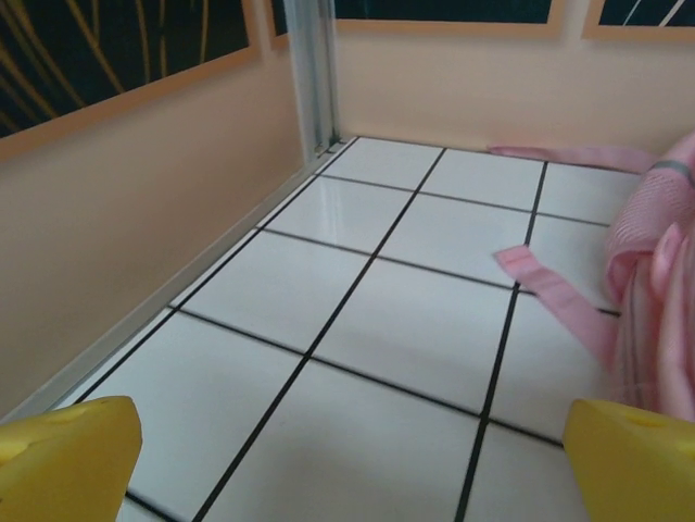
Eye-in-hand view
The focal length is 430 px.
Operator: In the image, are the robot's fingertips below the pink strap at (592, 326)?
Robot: Yep.
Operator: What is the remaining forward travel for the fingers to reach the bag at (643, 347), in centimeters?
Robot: 8.6 cm along the approach axis.
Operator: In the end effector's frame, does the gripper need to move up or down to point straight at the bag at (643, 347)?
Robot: In the end effector's frame, pointing straight at the bag at (643, 347) requires the gripper to move down.
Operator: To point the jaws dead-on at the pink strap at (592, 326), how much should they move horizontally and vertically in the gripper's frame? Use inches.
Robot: The gripper should go 5.6 in to the right and 2.8 in down.
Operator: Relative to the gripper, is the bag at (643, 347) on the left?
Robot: nope
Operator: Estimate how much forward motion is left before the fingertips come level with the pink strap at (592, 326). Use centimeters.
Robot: Approximately 13.8 cm.
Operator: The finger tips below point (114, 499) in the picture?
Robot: Nope.
